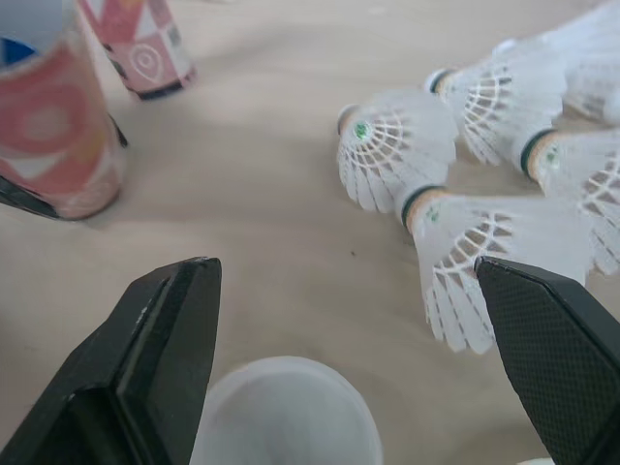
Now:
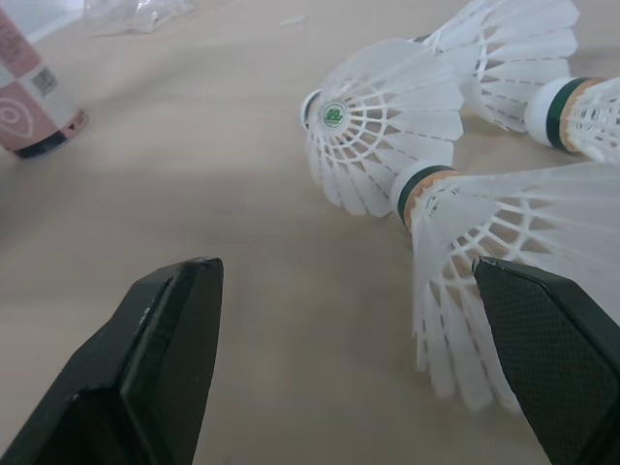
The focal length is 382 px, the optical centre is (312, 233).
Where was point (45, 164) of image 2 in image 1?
[166, 106]
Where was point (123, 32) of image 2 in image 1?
out of view
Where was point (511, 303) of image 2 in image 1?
on the gripper
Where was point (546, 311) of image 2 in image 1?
on the gripper
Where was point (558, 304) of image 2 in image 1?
on the gripper
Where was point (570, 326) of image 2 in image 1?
on the gripper
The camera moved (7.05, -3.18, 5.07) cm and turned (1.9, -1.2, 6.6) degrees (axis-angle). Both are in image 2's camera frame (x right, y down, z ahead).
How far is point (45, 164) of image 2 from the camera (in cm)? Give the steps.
In image 1: (166, 106)
Lens distortion: small
Corrected for the turn = (166, 106) rotated by (-1.9, 1.2, -6.6) degrees = (164, 138)
Disparity in x = 164 - 45 = 119 px
Pixels from centre = 164 - 312 = -148 px
Depth = (focal length × move right - pixels from centre × move ahead) / disparity = (382 × 7.05 - (-148) × 5.07) / 119 = (2693.1 - (-750.36)) / 119 = 3443.46 / 119 = 28.9 cm
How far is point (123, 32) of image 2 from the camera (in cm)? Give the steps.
In image 1: out of view, so can't triangulate
Estimated depth ≈ 50.3 cm
